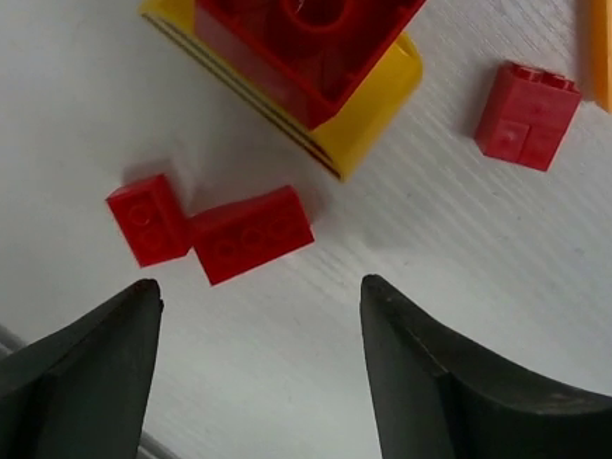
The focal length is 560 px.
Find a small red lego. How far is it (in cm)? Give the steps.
Location: (534, 101)
Opposite edges: (511, 161), (544, 70)
Span in the image = sqrt((544 - 511)^2 + (161 - 70)^2) = 97 px
True span ≈ 2.3 cm
Distance from the camera = focal length * true span / span in the image = 560 * 2.3 / 97 = 13.3 cm
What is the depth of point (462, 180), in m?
0.150
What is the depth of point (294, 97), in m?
0.104
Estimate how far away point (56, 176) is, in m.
0.170
